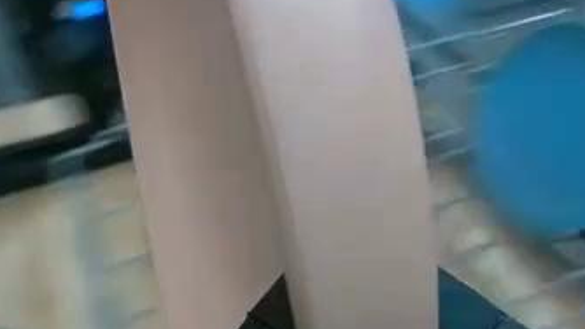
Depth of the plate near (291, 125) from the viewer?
6.0 centimeters
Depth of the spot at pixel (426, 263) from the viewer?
6.4 centimeters
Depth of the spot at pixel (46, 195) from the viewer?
67.4 centimeters
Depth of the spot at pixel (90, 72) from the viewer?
63.1 centimeters
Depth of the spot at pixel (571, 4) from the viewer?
287.2 centimeters
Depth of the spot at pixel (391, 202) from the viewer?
6.3 centimeters
